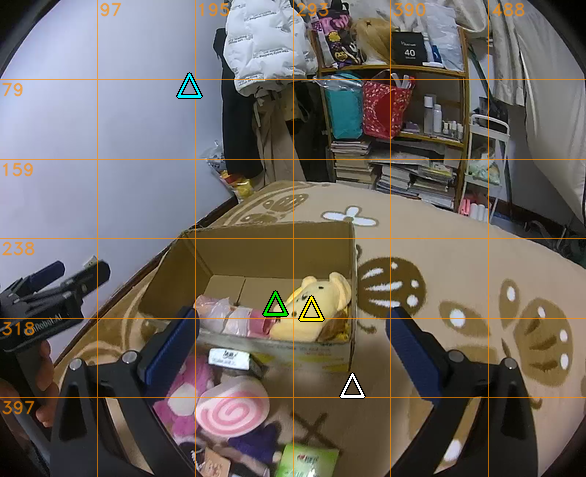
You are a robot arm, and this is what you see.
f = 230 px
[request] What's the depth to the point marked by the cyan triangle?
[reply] Around 0.904 m
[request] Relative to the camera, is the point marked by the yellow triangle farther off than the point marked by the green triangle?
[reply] No
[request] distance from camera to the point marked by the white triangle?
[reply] Around 0.219 m
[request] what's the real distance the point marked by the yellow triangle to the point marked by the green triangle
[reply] Around 0.083 m
